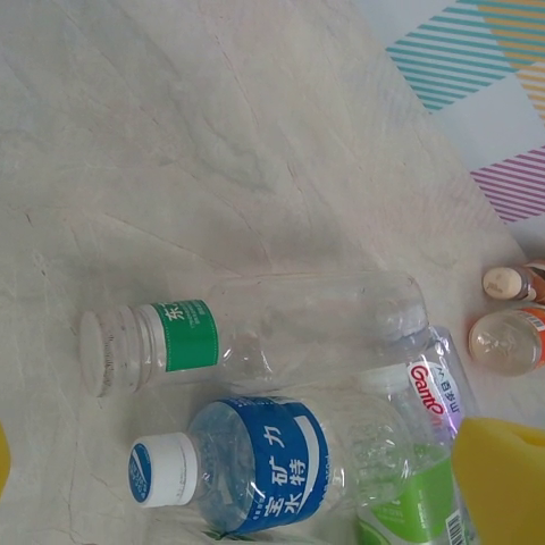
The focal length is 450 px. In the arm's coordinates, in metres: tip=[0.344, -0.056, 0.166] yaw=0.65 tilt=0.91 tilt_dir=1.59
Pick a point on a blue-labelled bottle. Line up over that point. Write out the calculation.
Blue-labelled bottle: at (259, 464)
Where the gripper would land: (37, 410)
Error right in the image ≈ 0.080 m
Error up in the image ≈ -0.024 m
Image right, in the arm's axes = (cos(yaw), sin(yaw)) = (cos(0.65), sin(0.65)) = (0.796, 0.605)
Image up, in the arm's axes = (-sin(yaw), cos(yaw)) = (-0.605, 0.796)
Move = error right · image right + error up · image up = 0.080 · (0.796, 0.605) + (-0.024) · (-0.605, 0.796) = (0.078, 0.029) m
Target = tip + move = (0.344, -0.056) + (0.078, 0.029) = (0.422, -0.027) m
Length of the move = √(0.078² + 0.029²) = 0.083 m
Lined up before moving (within 0.02 m)? 0.083 ≥ 0.02, so no
